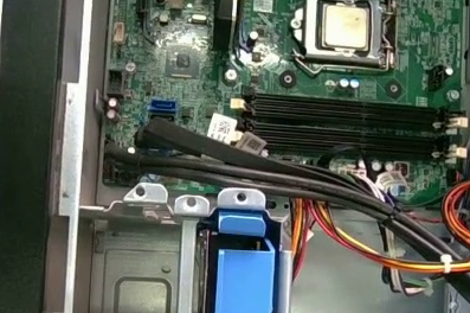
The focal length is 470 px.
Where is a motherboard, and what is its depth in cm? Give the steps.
Pixel: (291, 43)
Endpoints: (109, 58), (460, 65)
Size in the image = sqrt((460 - 109)^2 + (65 - 58)^2) = 351 px
True size ≈ 24.4 cm
Depth = focal length * true size / size in the image = 470 * 24.4 / 351 = 32.7 cm
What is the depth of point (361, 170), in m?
0.303
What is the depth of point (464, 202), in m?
0.313
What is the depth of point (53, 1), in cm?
14.8
